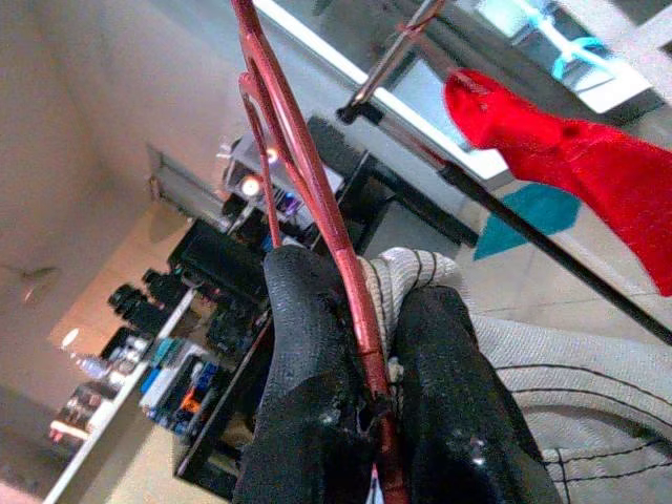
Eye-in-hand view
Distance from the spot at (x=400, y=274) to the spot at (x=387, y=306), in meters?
Around 0.010 m
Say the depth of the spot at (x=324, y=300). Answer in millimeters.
Around 75 mm
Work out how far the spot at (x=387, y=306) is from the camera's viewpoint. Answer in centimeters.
Around 8.0 cm
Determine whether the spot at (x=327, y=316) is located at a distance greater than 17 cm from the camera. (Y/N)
N
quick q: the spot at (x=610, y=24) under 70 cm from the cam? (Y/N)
N
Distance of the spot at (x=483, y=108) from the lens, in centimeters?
Around 53.0 cm
